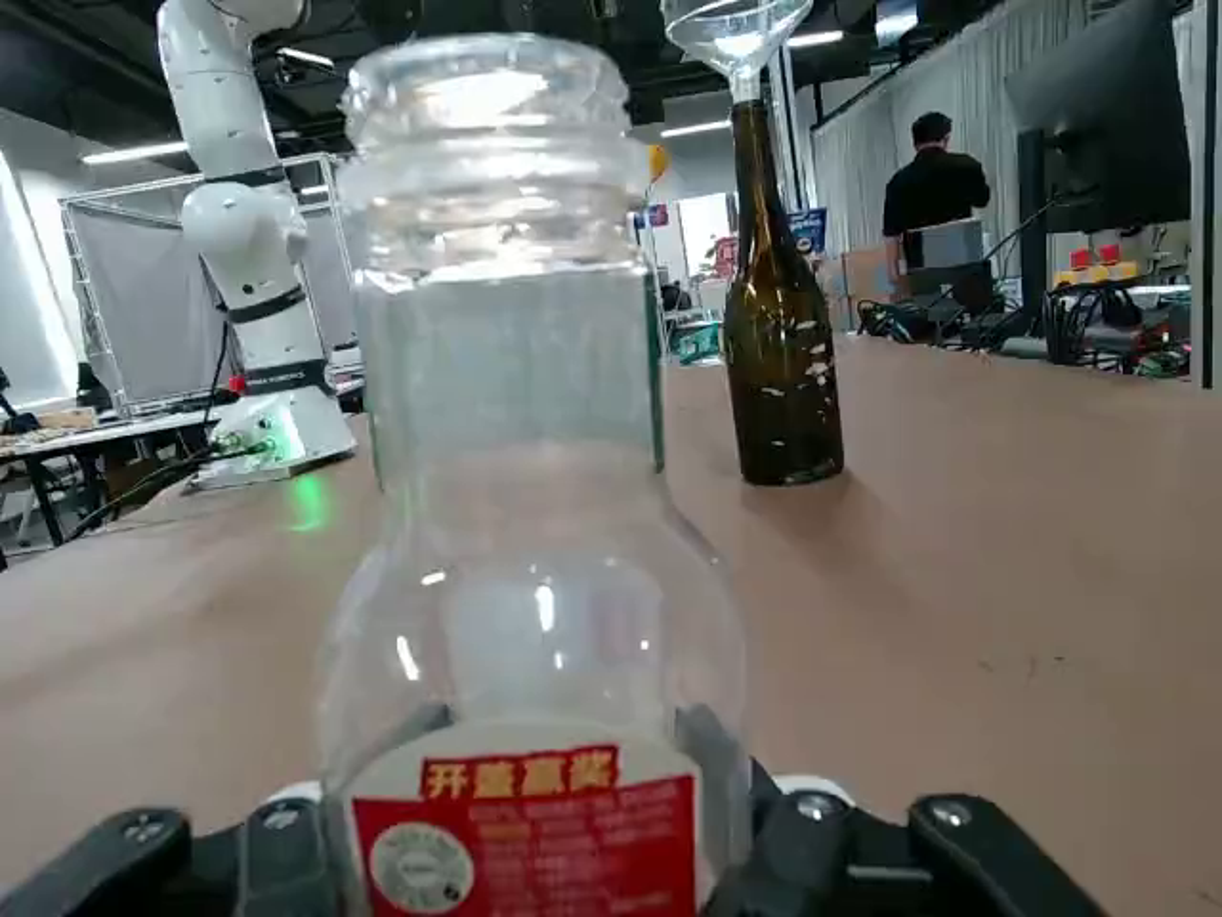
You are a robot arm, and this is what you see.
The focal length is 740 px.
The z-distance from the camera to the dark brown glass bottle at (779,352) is 0.572 m.
